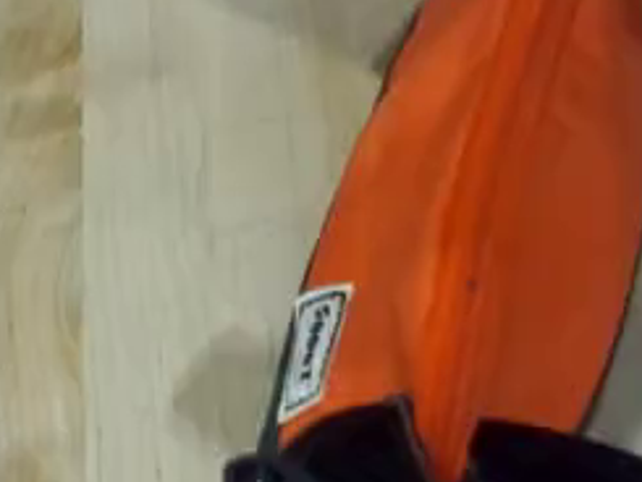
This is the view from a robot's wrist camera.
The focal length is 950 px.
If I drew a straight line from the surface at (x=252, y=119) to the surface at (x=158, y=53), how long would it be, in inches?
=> 2.1 inches
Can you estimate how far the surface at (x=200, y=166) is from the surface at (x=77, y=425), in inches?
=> 4.2 inches
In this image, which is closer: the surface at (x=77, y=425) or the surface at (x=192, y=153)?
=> The surface at (x=77, y=425)
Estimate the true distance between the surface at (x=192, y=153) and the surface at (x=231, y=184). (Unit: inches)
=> 0.8 inches
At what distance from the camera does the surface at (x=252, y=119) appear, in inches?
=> 14.2 inches
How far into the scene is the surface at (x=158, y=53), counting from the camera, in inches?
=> 15.0 inches
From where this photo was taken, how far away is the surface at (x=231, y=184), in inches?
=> 13.5 inches
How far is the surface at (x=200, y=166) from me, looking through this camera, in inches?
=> 13.7 inches
